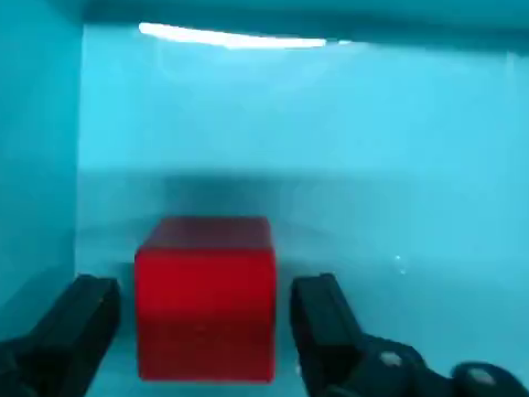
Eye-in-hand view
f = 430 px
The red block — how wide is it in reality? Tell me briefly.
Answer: 1.9 inches, roughly.
